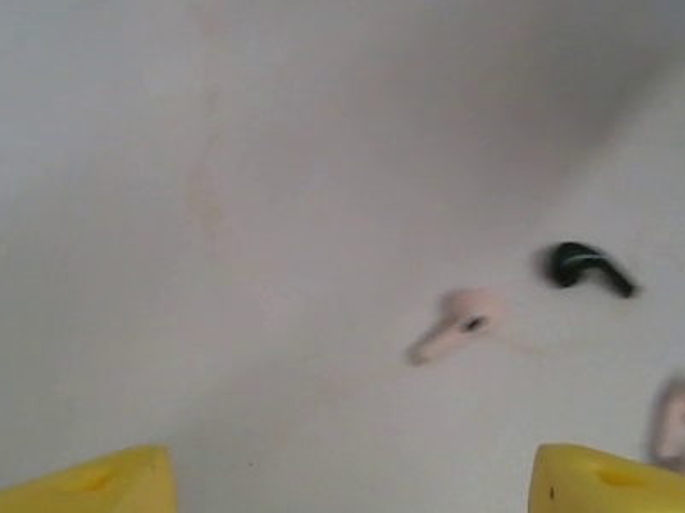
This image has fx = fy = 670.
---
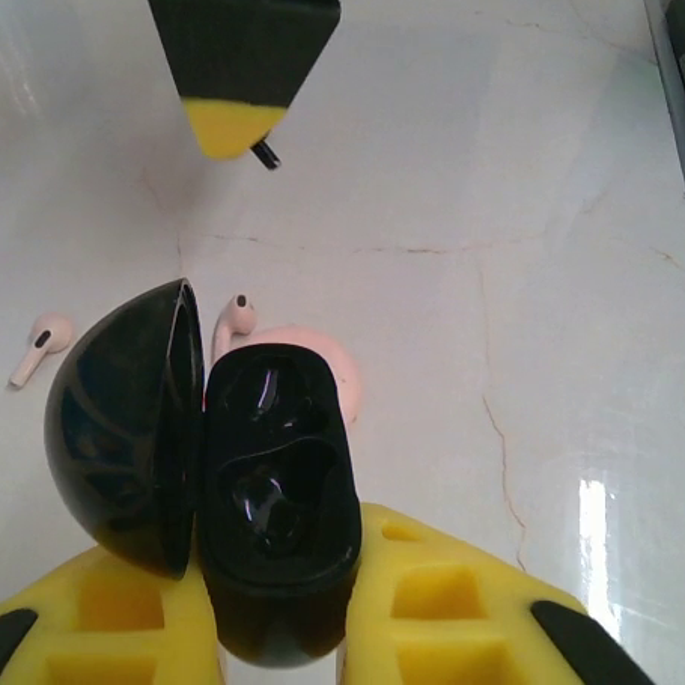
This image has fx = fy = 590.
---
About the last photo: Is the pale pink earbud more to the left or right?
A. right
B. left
B
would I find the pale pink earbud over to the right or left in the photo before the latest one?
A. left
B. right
B
